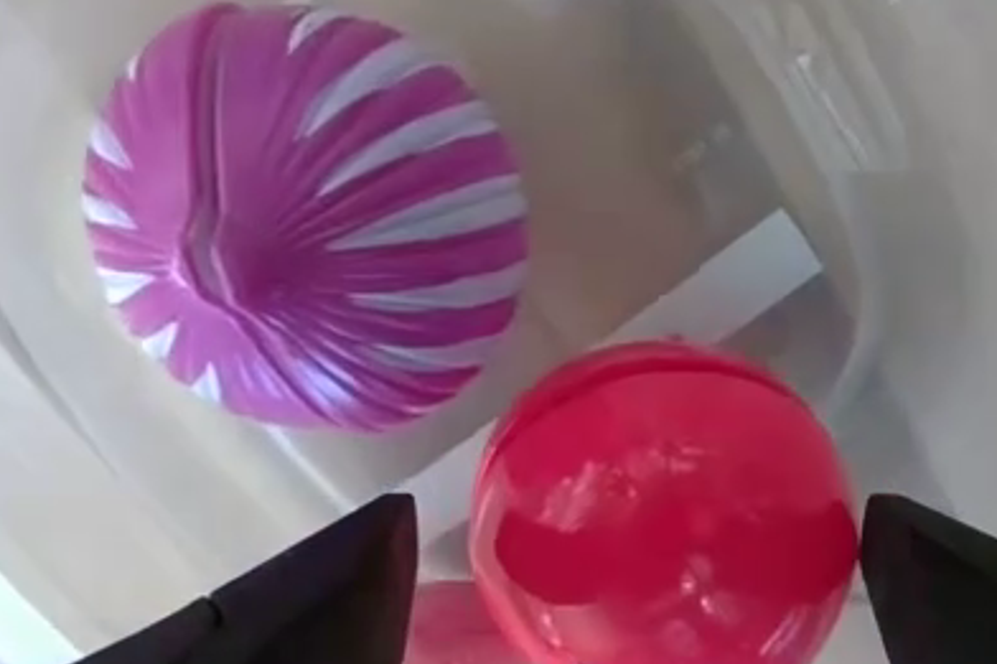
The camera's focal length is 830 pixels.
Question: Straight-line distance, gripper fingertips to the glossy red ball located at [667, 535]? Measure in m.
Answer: 0.01m

